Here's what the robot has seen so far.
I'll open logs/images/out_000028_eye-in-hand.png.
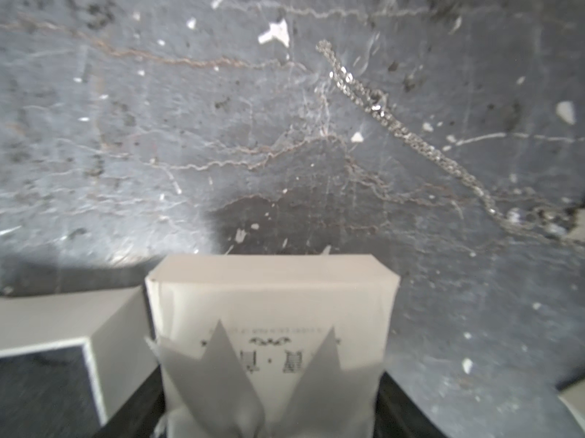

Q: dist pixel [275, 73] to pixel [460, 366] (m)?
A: 0.146 m
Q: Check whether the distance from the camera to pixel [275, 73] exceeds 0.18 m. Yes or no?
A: no
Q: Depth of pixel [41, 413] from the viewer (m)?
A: 0.110 m
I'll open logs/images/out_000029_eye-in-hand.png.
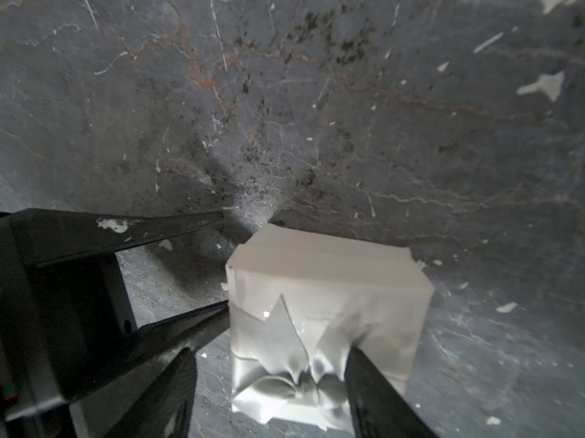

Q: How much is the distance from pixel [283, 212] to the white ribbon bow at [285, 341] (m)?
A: 0.060 m
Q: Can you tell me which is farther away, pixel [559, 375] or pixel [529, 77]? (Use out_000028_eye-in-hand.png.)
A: pixel [559, 375]
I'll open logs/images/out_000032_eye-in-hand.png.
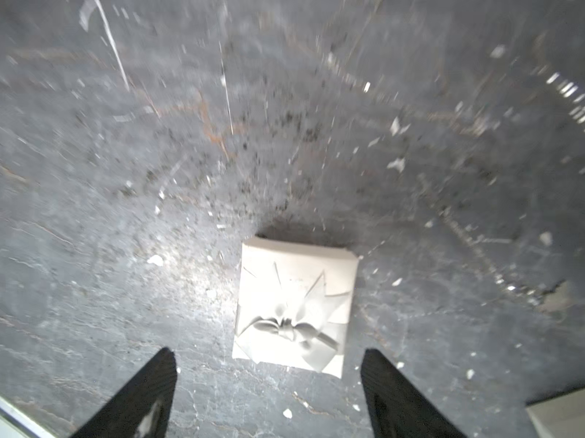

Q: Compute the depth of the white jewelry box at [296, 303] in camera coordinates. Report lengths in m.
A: 0.149 m
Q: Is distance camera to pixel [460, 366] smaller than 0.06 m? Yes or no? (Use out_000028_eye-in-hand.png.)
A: no
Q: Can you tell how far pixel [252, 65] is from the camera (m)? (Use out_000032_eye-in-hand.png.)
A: 0.169 m
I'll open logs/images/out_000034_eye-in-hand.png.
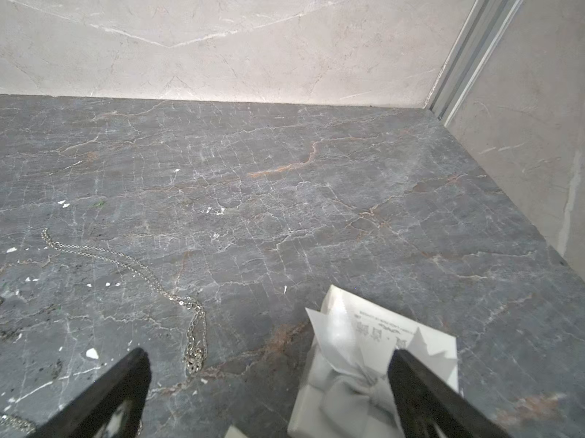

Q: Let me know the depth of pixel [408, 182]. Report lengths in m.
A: 0.296 m
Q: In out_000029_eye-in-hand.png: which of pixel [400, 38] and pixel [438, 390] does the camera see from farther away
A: pixel [438, 390]
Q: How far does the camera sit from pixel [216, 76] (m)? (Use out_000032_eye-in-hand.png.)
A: 0.170 m
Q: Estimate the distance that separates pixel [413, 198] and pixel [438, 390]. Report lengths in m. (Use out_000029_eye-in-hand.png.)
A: 0.098 m
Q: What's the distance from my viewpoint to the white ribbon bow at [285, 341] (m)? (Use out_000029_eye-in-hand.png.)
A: 0.094 m
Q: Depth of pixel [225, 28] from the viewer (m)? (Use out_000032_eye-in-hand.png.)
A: 0.166 m
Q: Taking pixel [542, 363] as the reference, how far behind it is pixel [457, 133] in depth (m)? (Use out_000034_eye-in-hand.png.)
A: 0.232 m
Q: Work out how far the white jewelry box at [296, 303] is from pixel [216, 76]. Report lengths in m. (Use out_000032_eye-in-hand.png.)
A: 0.154 m
